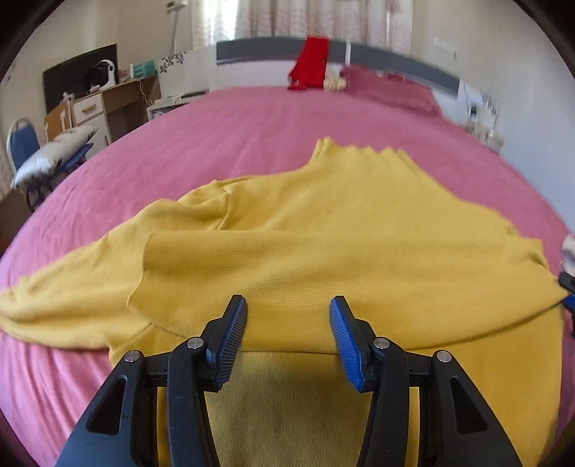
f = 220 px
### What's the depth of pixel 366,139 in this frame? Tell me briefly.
About 15.0 in from the camera.

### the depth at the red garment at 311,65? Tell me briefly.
Estimated at 40.5 in.

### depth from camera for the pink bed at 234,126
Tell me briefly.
Depth: 17.2 in.

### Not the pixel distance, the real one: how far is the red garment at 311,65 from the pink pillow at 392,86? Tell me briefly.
Straight line: 20.4 in.

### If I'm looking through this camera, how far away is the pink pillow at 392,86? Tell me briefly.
Roughly 38.5 in from the viewpoint.

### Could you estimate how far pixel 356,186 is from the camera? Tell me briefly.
About 9.1 in from the camera.

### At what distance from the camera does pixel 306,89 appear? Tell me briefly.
40.6 in from the camera.

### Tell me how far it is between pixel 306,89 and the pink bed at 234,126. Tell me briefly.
About 35.1 in, straight-line.

